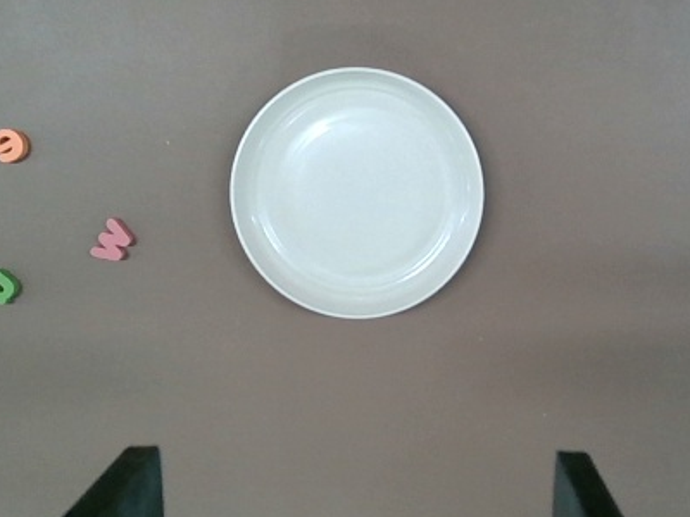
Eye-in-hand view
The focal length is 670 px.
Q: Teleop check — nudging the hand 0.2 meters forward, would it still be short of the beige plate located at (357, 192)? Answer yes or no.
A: Yes
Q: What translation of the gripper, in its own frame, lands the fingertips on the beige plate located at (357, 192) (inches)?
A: 1.0 inches left, 1.6 inches up, 15.2 inches forward
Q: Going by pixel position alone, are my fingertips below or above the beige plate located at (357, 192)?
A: Below
